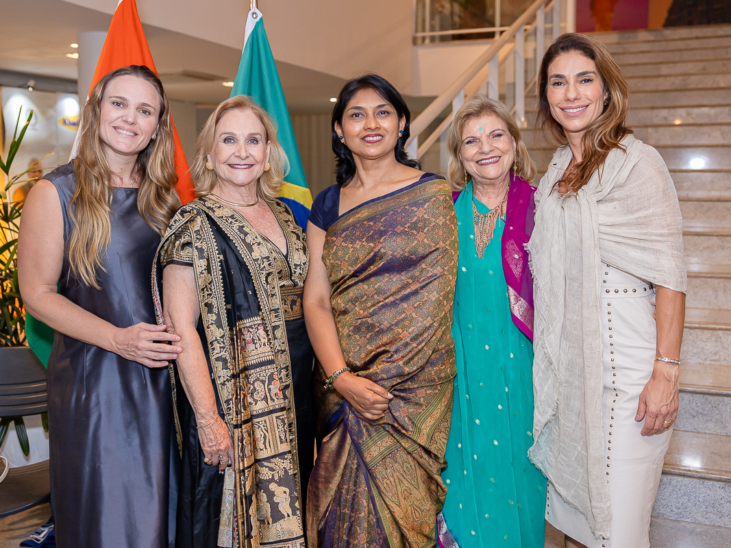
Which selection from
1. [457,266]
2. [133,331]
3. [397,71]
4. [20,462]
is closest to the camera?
[133,331]

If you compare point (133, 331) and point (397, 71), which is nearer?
point (133, 331)

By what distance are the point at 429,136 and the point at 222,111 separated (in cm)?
180

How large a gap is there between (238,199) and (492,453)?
1.07 m

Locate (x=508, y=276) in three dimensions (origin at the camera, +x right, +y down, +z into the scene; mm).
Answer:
(421, 7, 1873)

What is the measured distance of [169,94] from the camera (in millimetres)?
7629

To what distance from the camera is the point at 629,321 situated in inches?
65.8

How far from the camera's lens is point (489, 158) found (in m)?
1.89

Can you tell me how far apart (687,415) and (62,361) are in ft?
7.93

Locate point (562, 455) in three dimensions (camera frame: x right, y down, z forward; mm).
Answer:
(551, 510, 1785)

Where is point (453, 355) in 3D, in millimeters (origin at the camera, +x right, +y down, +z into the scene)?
(269, 249, 1941)

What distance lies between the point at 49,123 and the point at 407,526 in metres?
6.72

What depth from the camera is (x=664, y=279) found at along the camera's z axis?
160cm

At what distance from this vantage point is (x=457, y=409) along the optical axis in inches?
78.1

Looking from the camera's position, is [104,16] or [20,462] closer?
[20,462]

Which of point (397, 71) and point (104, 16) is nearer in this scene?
point (104, 16)

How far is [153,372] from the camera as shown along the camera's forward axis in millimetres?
1756

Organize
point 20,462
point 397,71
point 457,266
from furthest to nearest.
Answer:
point 397,71 → point 20,462 → point 457,266

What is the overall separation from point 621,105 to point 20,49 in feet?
17.1

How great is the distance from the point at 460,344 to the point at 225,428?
0.75 meters

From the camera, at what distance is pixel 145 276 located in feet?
5.79

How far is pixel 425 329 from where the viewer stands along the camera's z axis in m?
1.85

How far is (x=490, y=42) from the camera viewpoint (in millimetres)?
7506
